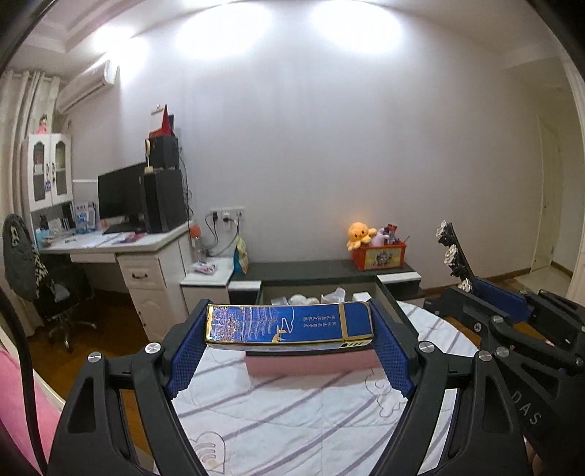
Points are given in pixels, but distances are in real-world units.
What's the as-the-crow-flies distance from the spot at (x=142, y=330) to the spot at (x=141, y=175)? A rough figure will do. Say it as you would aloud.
One thousand ninety-eight millimetres.
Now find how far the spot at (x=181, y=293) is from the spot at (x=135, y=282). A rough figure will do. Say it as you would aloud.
Two hundred eighty-seven millimetres.
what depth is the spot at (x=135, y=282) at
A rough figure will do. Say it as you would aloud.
One thousand eight millimetres.
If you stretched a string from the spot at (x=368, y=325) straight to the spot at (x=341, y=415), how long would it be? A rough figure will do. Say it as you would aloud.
Two hundred thirty-three millimetres.
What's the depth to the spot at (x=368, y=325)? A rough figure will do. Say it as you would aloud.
Ninety-four millimetres.
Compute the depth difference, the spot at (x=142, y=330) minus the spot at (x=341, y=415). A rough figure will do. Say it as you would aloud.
One thousand ninety-eight millimetres.
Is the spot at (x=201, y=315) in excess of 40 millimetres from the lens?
Yes.
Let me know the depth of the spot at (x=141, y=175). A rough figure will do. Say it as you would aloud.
One thousand forty-nine millimetres.
